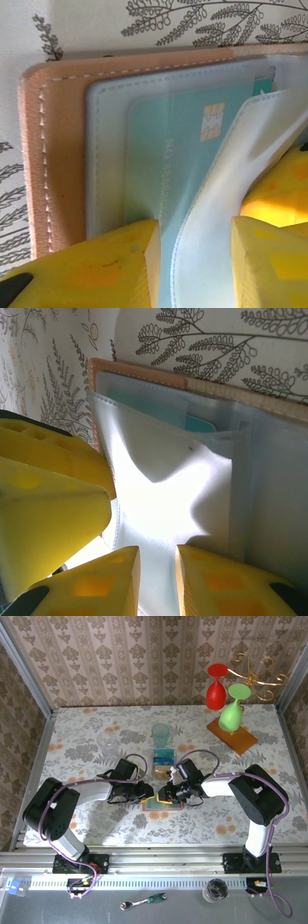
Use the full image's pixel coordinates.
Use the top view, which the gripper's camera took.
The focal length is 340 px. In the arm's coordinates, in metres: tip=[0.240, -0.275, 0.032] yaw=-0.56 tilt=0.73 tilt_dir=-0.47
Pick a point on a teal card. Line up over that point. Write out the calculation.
Teal card: pixel (170, 154)
Where the gripper would land: (168, 212)
Offset right in the image ≈ 0.001 m
Offset up in the image ≈ 0.021 m
Image right, in the arm's axes = (cos(yaw), sin(yaw)) = (cos(-0.56), sin(-0.56)) = (0.847, -0.531)
Image up, in the arm's axes = (-sin(yaw), cos(yaw)) = (0.531, 0.847)
Move = offset right × image right + offset up × image up = 0.001 × (0.847, -0.531) + 0.021 × (0.531, 0.847) = (0.012, 0.017) m
Target = tip + move = (0.240, -0.275) + (0.012, 0.017) = (0.252, -0.258) m
Distance to move = √(0.012² + 0.017²) = 0.021 m
Lined up before moving (within 0.02 m)? 0.021 ≥ 0.02, so no
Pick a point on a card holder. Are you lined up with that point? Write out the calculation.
Card holder: pixel (49, 154)
Where the gripper would land: (168, 212)
Offset right in the image ≈ -0.030 m
Offset up in the image ≈ 0.032 m
Image right, in the arm's axes = (cos(yaw), sin(yaw)) = (cos(-0.56), sin(-0.56)) = (0.847, -0.531)
Image up, in the arm's axes = (-sin(yaw), cos(yaw)) = (0.531, 0.847)
Move = offset right × image right + offset up × image up = -0.030 × (0.847, -0.531) + 0.032 × (0.531, 0.847) = (-0.008, 0.043) m
Target = tip + move = (0.240, -0.275) + (-0.008, 0.043) = (0.232, -0.232) m
Distance to move = √((-0.008)² + 0.043²) = 0.044 m
Lined up (within 0.02 m)? 0.044 ≥ 0.02, so no
